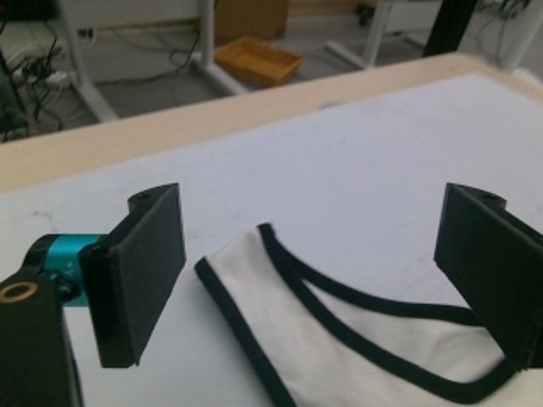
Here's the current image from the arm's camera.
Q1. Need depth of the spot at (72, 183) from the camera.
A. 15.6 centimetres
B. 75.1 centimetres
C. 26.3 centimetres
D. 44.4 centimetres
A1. C.

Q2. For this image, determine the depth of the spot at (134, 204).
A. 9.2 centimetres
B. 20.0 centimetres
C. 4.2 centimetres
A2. A.

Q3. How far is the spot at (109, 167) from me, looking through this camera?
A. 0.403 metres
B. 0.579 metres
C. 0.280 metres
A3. C.

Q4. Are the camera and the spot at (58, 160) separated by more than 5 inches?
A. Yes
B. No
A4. A.

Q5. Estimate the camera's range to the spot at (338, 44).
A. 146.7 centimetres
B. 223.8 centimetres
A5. B.

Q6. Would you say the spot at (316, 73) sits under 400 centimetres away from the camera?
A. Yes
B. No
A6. A.

